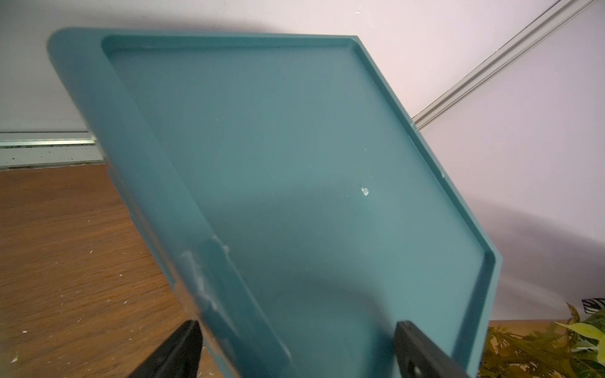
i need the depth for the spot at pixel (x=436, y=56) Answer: 38.3 cm.
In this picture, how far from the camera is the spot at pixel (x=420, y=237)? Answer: 13.4 cm.
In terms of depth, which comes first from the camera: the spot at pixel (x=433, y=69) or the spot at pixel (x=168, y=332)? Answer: The spot at pixel (x=168, y=332).
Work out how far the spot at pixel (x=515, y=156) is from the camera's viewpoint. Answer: 46.8 cm.
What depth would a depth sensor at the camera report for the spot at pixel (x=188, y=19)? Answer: 19.6 cm.
